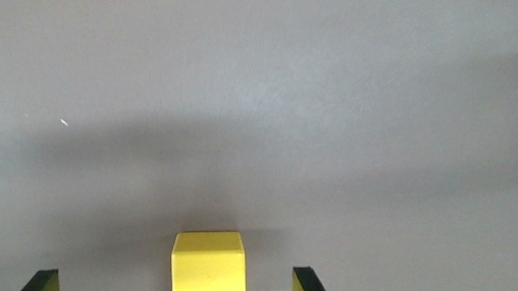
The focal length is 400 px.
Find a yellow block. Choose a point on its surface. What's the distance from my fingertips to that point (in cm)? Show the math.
Where the fingertips would meet: at (176, 275), depth ≈ 16.4 cm
Yellow block: at (207, 259), depth ≈ 25.8 cm
Forward = object depth - fingertip depth = 25.8 - 16.4 = 9.4 cm
Right of the fingertips ≈ 1.4 cm
Down from the fingertips ≈ 2.4 cm
Straight-line distance = √(forward² + right² + down²) = √(9.4² + 1.4² + 2.4²) = 9.8 cm
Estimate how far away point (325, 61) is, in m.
0.30
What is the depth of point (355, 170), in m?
0.30
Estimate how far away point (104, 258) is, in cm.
31.0
